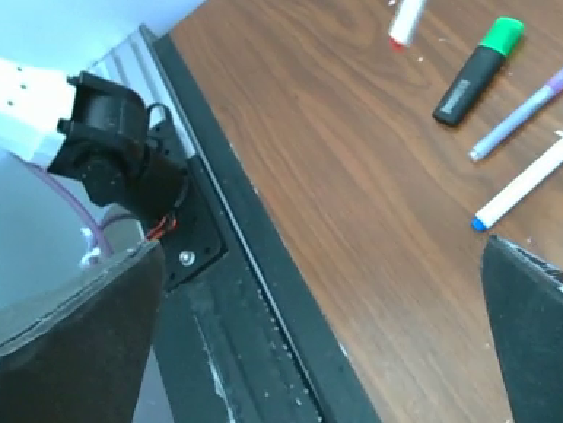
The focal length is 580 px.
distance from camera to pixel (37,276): 63.8 centimetres
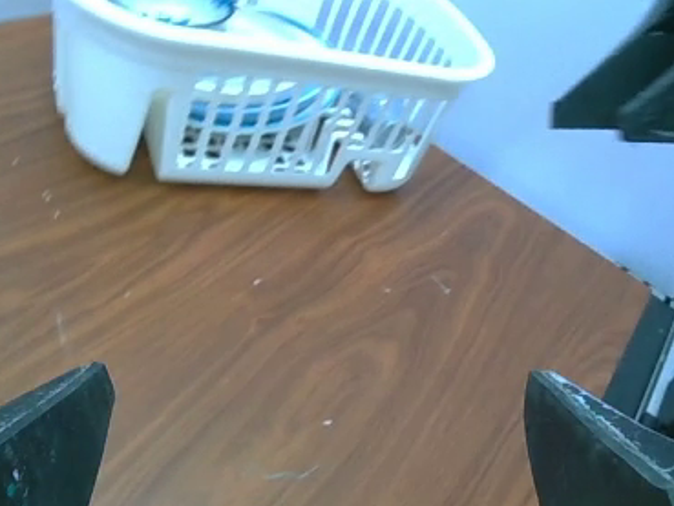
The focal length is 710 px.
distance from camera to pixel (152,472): 43.1 centimetres
